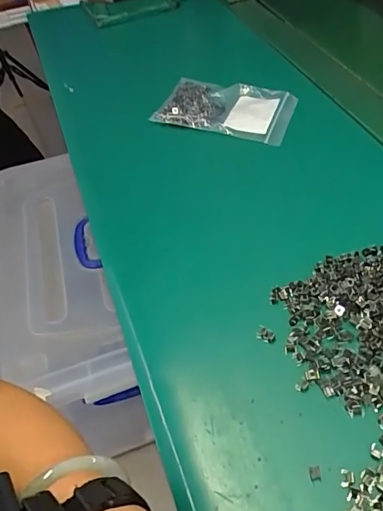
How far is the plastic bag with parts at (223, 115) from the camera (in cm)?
53.1
